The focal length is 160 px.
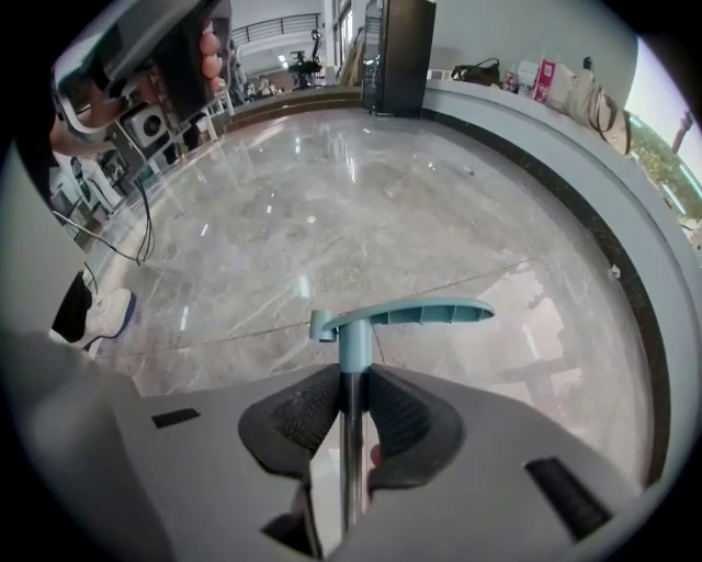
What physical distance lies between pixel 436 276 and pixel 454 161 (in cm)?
52.3

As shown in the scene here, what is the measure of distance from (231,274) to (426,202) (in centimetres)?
35.7

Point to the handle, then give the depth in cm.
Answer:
(407, 313), 10.0 cm

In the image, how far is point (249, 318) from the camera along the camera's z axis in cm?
17.6

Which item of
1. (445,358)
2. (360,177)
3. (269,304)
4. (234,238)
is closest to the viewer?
(445,358)

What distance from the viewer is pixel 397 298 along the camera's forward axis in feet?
0.611

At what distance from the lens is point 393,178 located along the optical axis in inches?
13.43

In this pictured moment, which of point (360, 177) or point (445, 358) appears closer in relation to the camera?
point (445, 358)

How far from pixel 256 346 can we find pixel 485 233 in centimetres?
39.0

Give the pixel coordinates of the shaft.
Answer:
(351, 438)

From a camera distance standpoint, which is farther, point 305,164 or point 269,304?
point 305,164

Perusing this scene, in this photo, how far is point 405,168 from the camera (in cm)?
37.7

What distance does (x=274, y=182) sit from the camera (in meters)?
0.352

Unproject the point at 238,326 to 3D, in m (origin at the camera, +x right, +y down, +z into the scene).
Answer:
(-0.136, 0.055, 0.171)

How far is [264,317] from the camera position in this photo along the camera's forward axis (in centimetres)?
17.7

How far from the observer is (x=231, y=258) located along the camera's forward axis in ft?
0.742

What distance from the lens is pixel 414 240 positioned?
9.19 inches

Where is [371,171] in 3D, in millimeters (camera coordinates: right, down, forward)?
(45, -265, 361)

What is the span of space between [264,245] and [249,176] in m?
0.344
